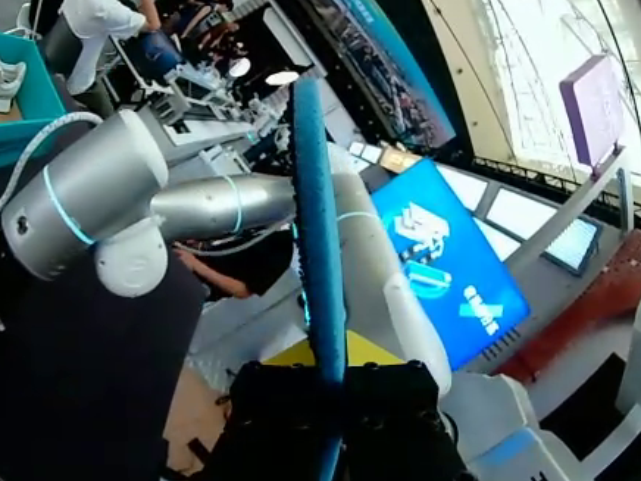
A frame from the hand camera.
Distance of the spot at (243,5) relative to the spot at (324,50) (metres)?
2.13

From the camera, how far is the spot at (544,90) (metres)?
3.54

How far apart are the spot at (544,90) and the spot at (534,106) in real space, point to point (metres)?
0.39

Looking at this photo, what's the depth of the spot at (243,5) (metres)?
5.13

which is deeper the spot at (163,90) or the spot at (324,50)
spot at (324,50)

Estimate depth: the spot at (534,106). Measure in metres.
3.90

Distance, the spot at (287,47) to the spot at (163,90) (metres)?
4.97

Work out how far the spot at (287,47) is from the camera's viewpoint. Measure in metres.
5.76

